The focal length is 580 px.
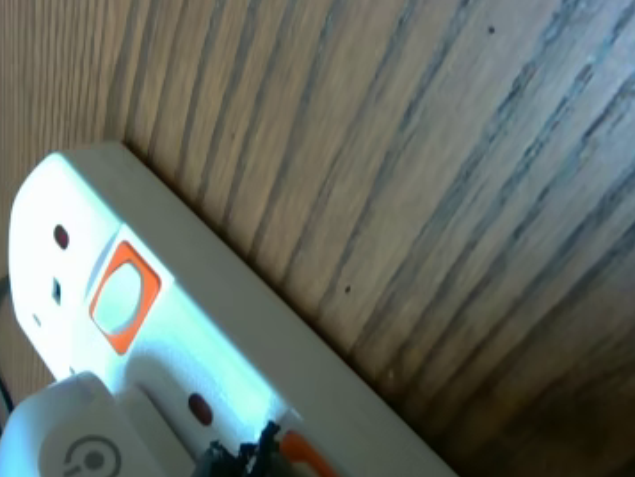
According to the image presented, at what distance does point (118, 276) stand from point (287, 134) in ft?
0.156

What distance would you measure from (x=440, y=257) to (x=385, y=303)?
0.015m

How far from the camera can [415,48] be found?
87 mm

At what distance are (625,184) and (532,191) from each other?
11 mm

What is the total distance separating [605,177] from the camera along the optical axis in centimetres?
7.5

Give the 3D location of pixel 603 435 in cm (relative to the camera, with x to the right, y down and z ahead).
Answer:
(4.0, 2.7, 8.3)

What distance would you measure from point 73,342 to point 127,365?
0.093 feet

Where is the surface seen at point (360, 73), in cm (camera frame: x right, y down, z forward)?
(0.7, -2.6, 9.5)

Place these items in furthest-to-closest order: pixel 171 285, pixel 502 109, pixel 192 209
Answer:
pixel 192 209 > pixel 171 285 > pixel 502 109

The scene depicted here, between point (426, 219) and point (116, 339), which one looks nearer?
point (426, 219)

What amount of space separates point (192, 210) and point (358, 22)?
0.061 meters

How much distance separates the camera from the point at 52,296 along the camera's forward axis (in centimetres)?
14.2

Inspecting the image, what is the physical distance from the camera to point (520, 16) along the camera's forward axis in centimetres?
7.7

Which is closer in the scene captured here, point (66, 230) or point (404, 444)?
point (404, 444)

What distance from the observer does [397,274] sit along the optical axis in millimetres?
100

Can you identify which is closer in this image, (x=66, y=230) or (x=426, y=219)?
(x=426, y=219)

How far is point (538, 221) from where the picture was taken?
0.082 meters

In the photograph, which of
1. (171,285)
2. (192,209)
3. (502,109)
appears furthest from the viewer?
(192,209)

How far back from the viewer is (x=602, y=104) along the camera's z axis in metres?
0.073

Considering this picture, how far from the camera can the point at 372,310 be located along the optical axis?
105mm

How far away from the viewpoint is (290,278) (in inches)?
4.63

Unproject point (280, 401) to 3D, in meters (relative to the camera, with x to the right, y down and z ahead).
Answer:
(-0.007, 0.029, 0.100)

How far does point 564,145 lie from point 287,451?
0.211 ft
